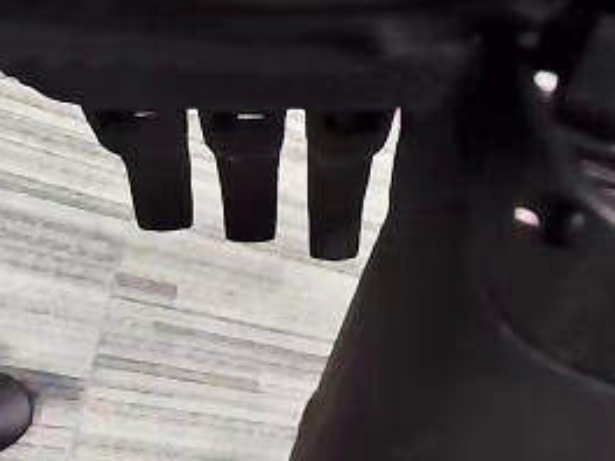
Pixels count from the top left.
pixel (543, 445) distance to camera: 0.058 metres
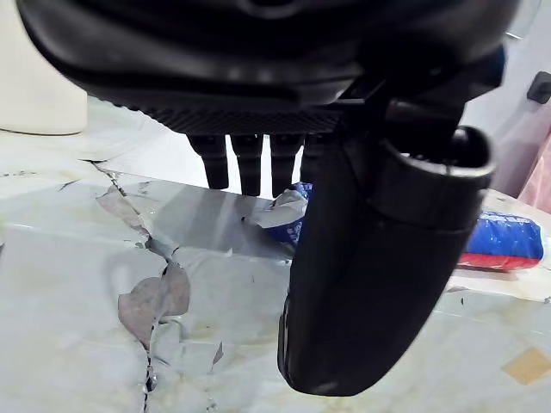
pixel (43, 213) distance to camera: 0.116 metres
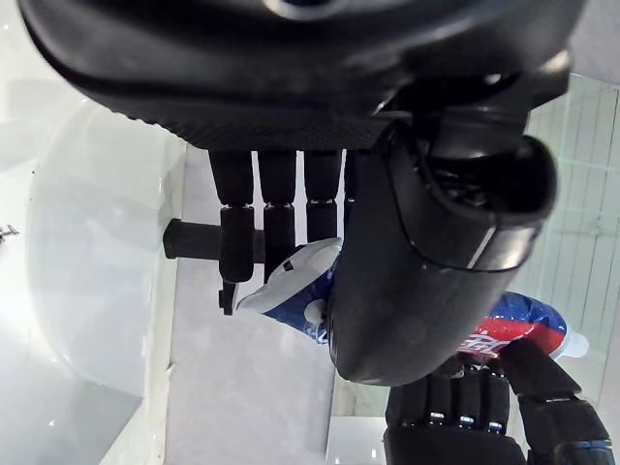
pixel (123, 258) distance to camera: 0.399 metres
